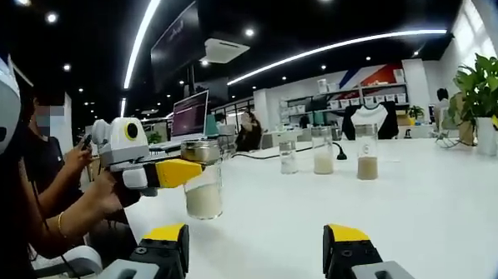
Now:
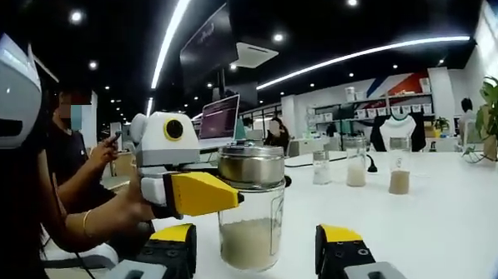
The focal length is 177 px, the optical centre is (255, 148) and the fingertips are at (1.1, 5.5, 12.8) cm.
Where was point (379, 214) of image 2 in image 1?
[346, 199]
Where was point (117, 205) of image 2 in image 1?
[85, 202]
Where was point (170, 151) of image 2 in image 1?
[130, 149]
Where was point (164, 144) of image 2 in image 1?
[126, 144]
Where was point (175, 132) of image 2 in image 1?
[133, 133]
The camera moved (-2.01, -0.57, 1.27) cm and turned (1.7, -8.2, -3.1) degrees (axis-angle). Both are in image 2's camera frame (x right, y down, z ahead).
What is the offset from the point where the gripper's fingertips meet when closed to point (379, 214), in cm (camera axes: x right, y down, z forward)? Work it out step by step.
Match in image 1: (346, 199)
Lens distortion: too large to triangulate
Depth by eye ≈ 22.7 cm
Right of the camera ≈ 20.9 cm
Down from the camera ≈ 11.1 cm
Offset = (right, down, depth) - fingertips = (20.9, 11.1, 22.7) - (1.1, 5.5, 12.8) = (19.8, 5.6, 9.9) cm
Between the fingers? no
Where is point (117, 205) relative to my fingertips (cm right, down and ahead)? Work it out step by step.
Match in image 1: (85, 202)
Lens distortion: too large to triangulate
Depth by eye ≈ 17.5 cm
Right of the camera ≈ -18.8 cm
Down from the camera ≈ 7.7 cm
Offset = (right, down, depth) - fingertips = (-18.8, 7.7, 17.5) - (1.1, 5.5, 12.8) = (-19.9, 2.2, 4.7) cm
Between the fingers? no
